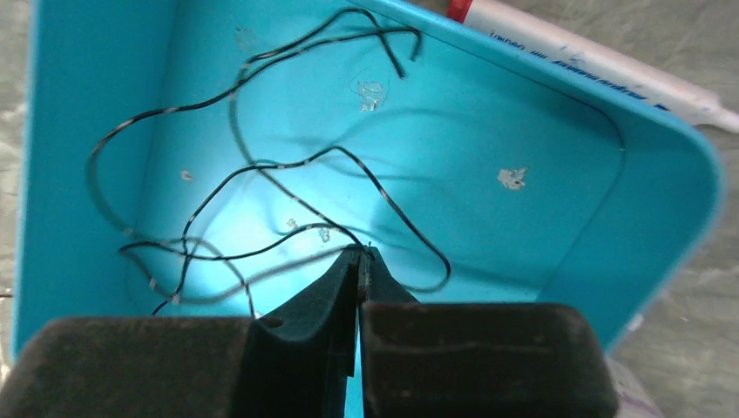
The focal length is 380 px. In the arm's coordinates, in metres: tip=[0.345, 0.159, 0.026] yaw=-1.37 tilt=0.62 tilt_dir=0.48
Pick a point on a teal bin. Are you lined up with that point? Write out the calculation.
Teal bin: pixel (555, 182)
Where the gripper would land if lowered vertically: (371, 239)
Offset right in the image ≈ 0.072 m
Offset up in the image ≈ 0.028 m
Image right, in the arm's axes = (cos(yaw), sin(yaw)) = (cos(-1.37), sin(-1.37)) = (0.199, -0.980)
Image up, in the arm's axes = (-sin(yaw), cos(yaw)) = (0.980, 0.199)
Move = offset right * image right + offset up * image up = 0.072 * (0.199, -0.980) + 0.028 * (0.980, 0.199) = (0.042, -0.065) m
Goal = tip + move = (0.345, 0.159) + (0.042, -0.065) = (0.387, 0.094) m
Length of the move = sqrt(0.042^2 + (-0.065)^2) = 0.077 m
Lined up (within 0.02 m)? 0.077 >= 0.02, so no
